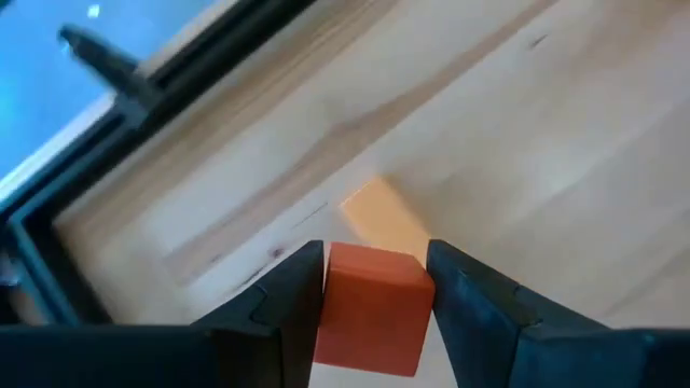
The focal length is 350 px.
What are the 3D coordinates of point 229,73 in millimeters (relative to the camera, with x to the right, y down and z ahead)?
(-78, -81, 229)

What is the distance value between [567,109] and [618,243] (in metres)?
0.080

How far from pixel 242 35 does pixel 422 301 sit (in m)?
0.197

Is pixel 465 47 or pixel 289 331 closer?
pixel 289 331

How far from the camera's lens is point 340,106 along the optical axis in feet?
0.714

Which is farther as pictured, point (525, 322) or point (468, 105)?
point (468, 105)

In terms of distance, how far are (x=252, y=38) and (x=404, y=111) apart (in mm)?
107

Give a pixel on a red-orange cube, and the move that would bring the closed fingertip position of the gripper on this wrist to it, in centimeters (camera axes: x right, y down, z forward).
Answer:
[371,307], offset (-0.4, 1.0, -1.7)

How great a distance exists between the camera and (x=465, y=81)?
20.7 cm

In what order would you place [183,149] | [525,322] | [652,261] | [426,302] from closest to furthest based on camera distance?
[525,322]
[426,302]
[652,261]
[183,149]

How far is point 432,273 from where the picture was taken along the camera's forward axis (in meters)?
0.099

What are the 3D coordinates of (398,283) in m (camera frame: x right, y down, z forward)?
(0.013, 0.023, 0.092)

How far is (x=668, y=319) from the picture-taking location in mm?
186

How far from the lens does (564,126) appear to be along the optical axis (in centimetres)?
19.8

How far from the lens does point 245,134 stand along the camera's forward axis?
0.740 ft

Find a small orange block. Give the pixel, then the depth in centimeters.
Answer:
[380, 216], 19.9 centimeters

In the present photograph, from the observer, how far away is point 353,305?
0.092 metres

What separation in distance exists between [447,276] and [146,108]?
7.92 inches

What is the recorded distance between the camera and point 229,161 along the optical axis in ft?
0.743
